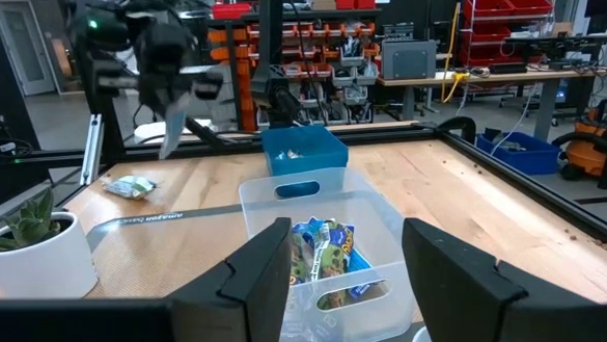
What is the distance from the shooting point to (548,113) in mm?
2573

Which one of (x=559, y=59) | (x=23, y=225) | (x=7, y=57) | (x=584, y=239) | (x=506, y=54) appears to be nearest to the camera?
(x=23, y=225)

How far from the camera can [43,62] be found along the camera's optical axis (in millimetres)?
4256

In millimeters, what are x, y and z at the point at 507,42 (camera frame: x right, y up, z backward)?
(2102, 1322, -3364)

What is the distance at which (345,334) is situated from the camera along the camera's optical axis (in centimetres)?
26.2

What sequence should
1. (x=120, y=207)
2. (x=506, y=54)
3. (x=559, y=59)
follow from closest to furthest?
(x=120, y=207) → (x=559, y=59) → (x=506, y=54)

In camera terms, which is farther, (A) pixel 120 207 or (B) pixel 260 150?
(B) pixel 260 150

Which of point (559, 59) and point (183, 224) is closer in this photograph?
point (183, 224)

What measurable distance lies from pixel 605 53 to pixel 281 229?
4.530 m

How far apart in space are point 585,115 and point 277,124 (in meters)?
2.588

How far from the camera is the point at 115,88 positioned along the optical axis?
1.615ft

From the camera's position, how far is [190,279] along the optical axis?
1.179ft

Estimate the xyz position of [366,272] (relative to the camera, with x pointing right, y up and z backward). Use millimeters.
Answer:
(45, -72, -236)

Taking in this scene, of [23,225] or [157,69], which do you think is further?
[157,69]

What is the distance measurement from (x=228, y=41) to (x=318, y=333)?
94.59 inches

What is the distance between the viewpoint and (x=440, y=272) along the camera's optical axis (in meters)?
0.080

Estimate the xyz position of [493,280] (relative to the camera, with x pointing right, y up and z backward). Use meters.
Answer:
(0.037, -0.021, -0.065)

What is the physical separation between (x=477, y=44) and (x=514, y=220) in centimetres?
373.3

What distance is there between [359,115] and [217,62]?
1118mm

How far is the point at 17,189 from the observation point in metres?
2.584

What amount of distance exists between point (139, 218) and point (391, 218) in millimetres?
354

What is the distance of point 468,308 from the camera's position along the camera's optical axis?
0.069 m

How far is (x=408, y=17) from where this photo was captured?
348.9 centimetres
